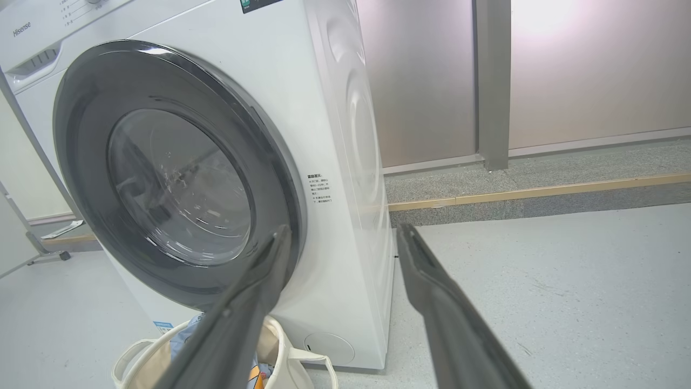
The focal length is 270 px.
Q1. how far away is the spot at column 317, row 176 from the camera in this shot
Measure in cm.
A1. Roughly 39.9 centimeters.

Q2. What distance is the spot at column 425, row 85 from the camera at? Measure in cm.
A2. It's about 117.3 centimeters away.

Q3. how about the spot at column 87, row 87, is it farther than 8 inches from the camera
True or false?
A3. true

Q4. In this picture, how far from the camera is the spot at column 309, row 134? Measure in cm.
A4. Close to 37.5 centimeters.

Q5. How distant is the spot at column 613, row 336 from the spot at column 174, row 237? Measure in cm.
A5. approx 98.4 centimeters

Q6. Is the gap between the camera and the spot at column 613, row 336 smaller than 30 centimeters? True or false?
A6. false

